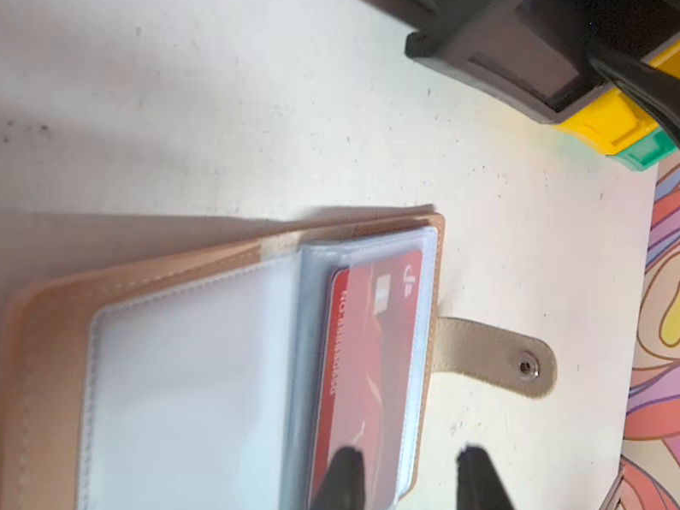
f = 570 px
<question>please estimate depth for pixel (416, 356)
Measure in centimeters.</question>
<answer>approx. 21.7 cm</answer>
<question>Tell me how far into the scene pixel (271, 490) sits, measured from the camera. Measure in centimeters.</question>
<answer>approx. 16.1 cm</answer>
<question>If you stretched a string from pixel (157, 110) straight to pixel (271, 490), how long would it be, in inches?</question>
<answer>approx. 3.7 in</answer>
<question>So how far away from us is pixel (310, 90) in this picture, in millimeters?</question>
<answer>approx. 151 mm</answer>
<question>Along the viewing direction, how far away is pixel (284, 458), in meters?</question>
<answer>approx. 0.164 m</answer>
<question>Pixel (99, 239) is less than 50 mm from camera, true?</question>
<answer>no</answer>
